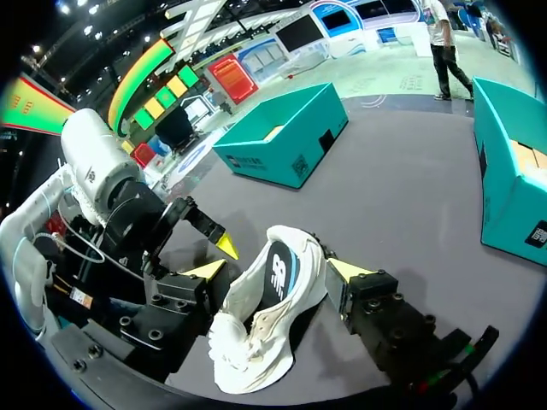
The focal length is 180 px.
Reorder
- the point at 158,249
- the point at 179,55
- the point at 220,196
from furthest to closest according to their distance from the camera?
the point at 179,55, the point at 220,196, the point at 158,249

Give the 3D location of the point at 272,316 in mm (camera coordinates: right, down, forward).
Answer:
(-5, 124, 158)

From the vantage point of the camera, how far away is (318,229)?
32.6 cm

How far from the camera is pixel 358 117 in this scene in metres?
0.49

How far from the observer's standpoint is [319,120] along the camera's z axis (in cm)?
42.0

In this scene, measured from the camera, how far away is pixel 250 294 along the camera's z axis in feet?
0.77

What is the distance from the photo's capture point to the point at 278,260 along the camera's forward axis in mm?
225

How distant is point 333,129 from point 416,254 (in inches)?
15.19

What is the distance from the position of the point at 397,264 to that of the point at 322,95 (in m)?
0.42

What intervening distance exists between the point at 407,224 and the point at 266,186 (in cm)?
37.2

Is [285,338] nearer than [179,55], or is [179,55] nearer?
[285,338]

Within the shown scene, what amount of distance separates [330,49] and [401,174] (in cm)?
692.8

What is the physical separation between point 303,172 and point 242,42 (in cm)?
811.0

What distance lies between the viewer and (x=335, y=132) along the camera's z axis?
47.3 cm

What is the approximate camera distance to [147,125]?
5.41m

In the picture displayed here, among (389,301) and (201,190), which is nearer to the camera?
(389,301)

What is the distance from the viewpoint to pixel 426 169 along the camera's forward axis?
0.26 metres

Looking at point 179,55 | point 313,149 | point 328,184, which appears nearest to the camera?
point 328,184

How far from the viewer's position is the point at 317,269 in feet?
0.68

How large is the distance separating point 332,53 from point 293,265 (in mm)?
7133

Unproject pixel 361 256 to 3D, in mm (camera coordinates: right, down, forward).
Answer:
(129, 92, 245)

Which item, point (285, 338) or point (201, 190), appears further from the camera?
point (201, 190)

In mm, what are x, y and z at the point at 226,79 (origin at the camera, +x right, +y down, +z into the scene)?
(-1972, -4557, 5832)
